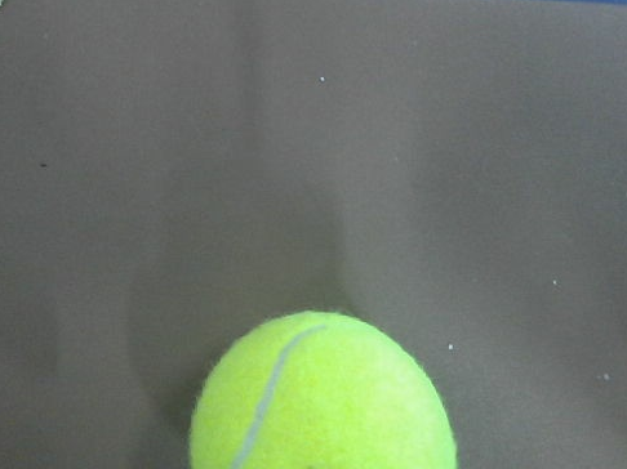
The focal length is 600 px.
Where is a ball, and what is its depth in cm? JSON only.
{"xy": [323, 398], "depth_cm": 13.4}
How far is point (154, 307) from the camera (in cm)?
18.5
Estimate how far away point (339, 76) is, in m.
0.188
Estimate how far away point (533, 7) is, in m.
0.192
